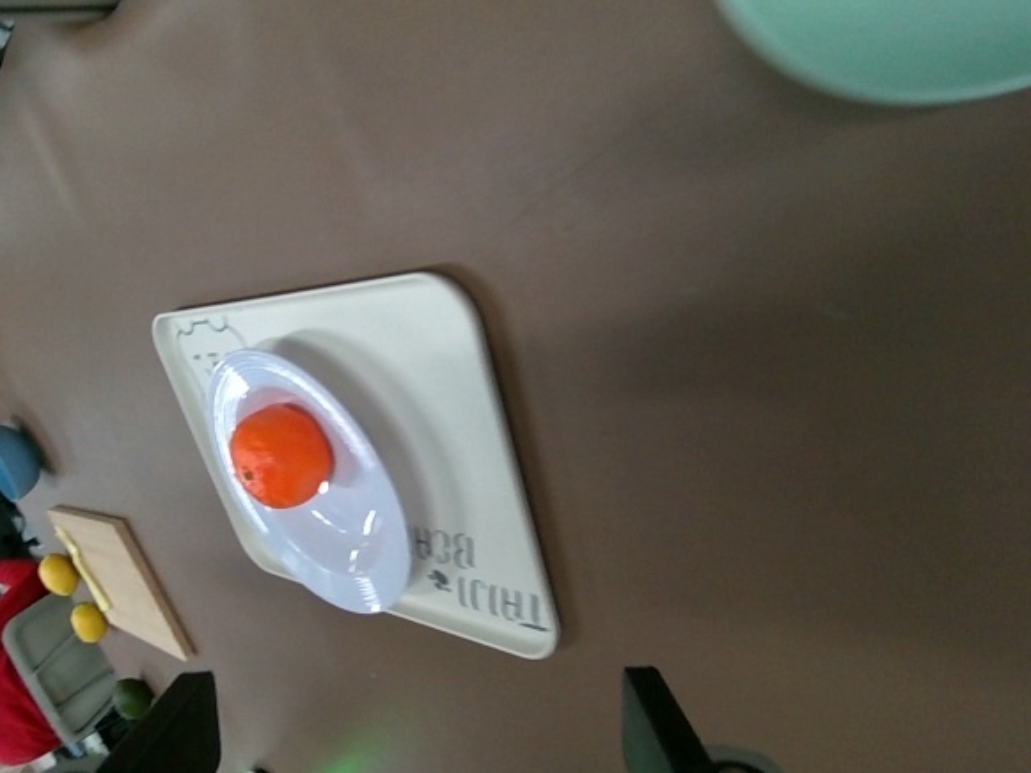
Planning a pinch grasp on the orange: how wide is it? Report lengths in centimeters. Roughly is fine.
7
Tell me the distance from the camera to the plate. Report lengths in centimeters. Roughly is fine.
55
Give me the depth of the orange. Report lengths in centimeters. Roughly is fine.
48
